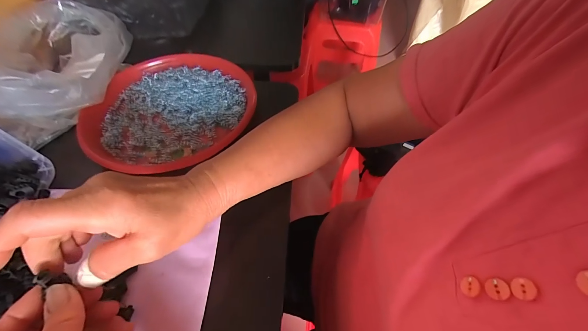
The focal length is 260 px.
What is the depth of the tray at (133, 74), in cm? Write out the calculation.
Opposite edges: (76, 136), (256, 91)
True size ≈ 27.6 cm
Size in pixels = sqrt((256 - 76)^2 + (136 - 91)^2) = 186 px
Distance = focal length * true size / size in pixels = 260 * 27.6 / 186 = 38.6 cm
